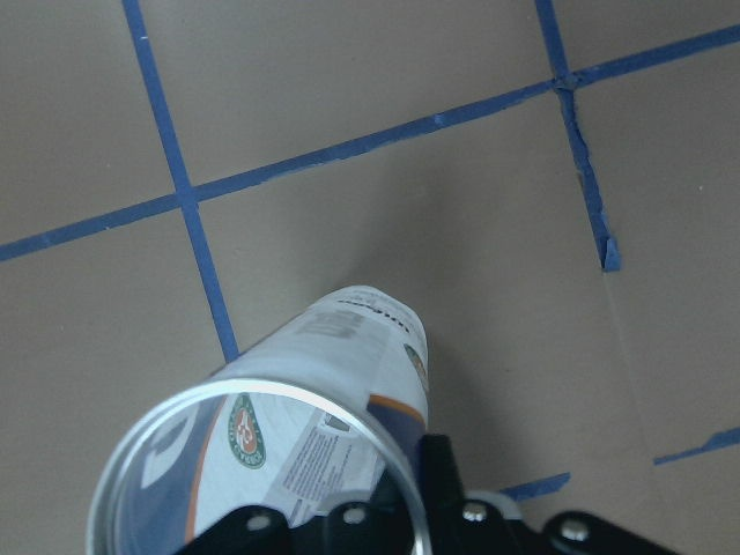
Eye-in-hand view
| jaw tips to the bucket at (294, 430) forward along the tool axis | 5.8 cm |
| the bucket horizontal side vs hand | left |
